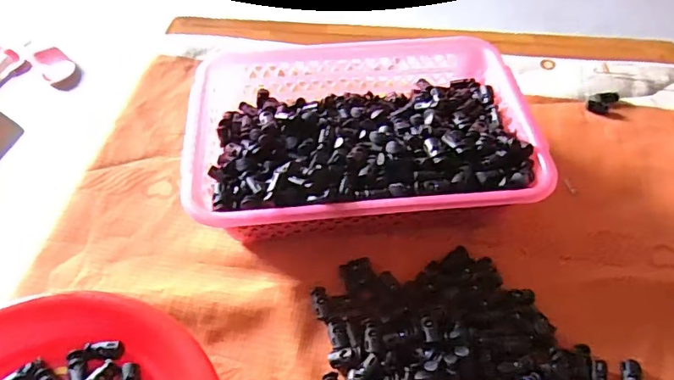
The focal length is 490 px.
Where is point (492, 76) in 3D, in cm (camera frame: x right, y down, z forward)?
(15.7, -11.4, 49.3)

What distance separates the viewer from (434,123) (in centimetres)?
44.5

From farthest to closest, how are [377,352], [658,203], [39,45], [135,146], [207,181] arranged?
[39,45], [135,146], [658,203], [207,181], [377,352]

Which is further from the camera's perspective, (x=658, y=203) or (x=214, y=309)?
(x=658, y=203)

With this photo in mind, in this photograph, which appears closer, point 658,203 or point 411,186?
point 411,186

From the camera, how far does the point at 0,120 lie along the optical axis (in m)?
0.656

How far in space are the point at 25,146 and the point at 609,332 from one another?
1195mm

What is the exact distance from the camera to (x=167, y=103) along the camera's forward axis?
570 millimetres

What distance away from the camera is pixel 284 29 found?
66.2 cm

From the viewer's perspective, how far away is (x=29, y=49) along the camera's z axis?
58.08 inches

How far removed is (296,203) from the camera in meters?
0.380

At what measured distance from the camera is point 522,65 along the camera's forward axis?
60.2 centimetres

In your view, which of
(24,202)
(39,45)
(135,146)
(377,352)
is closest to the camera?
(377,352)

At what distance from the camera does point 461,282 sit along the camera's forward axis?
41.5cm

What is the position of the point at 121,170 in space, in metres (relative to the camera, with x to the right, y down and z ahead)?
(-0.223, -0.020, 0.504)

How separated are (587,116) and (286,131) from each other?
13.36 inches

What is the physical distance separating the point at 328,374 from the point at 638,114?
17.55 inches

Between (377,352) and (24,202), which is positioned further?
(24,202)

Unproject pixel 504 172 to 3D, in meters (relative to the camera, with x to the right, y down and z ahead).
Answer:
(0.138, -0.014, 0.403)

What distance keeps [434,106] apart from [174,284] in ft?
0.942

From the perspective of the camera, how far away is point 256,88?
0.518 metres

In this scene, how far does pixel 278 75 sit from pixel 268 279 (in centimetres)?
22.2

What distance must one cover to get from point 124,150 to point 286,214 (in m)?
0.239
